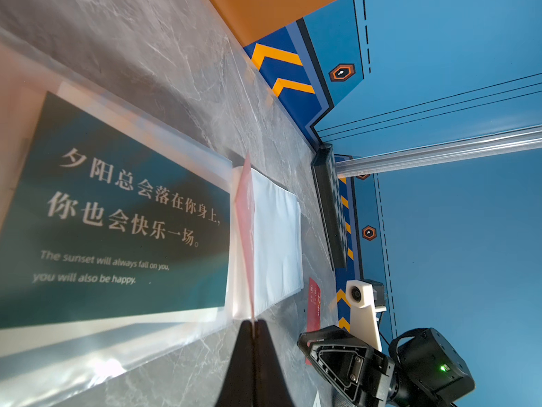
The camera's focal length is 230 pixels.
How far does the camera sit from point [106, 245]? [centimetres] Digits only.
11.2
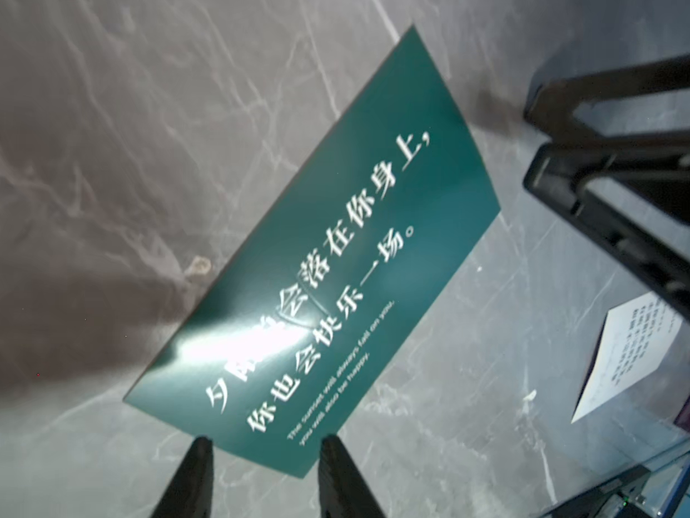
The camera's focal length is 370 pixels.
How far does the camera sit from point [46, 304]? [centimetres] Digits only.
8.2
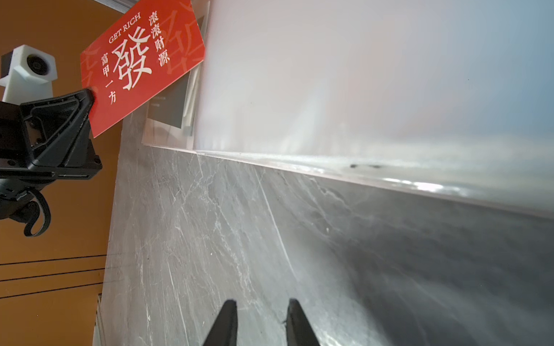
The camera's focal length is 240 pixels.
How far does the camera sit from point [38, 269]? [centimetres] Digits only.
53.7
